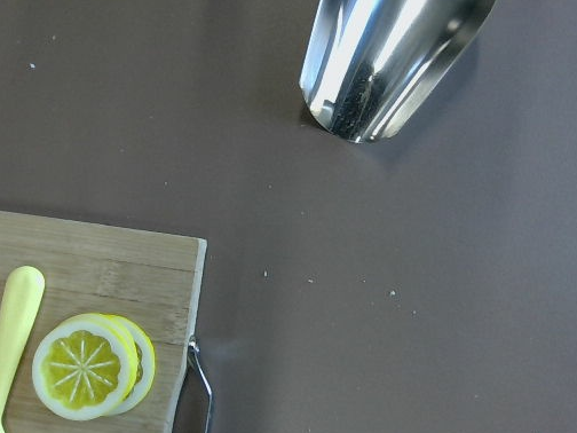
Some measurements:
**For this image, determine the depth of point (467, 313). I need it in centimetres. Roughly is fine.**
Around 33 cm.

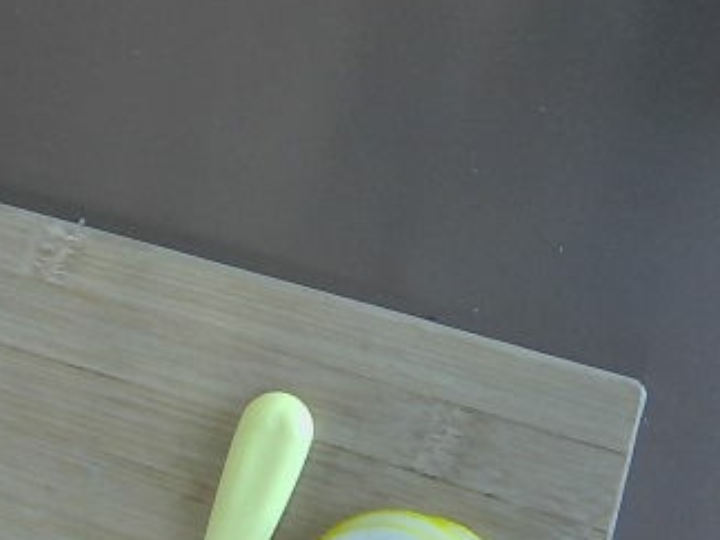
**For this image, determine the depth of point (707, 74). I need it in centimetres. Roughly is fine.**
Around 31 cm.

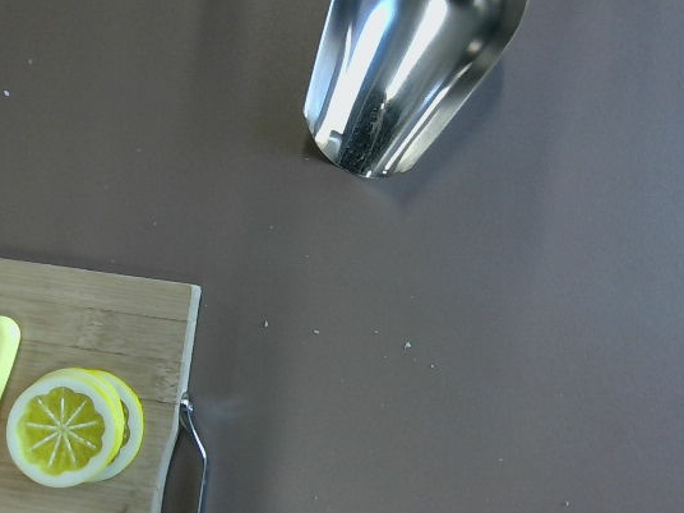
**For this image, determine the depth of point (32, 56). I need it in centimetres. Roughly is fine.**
Around 35 cm.

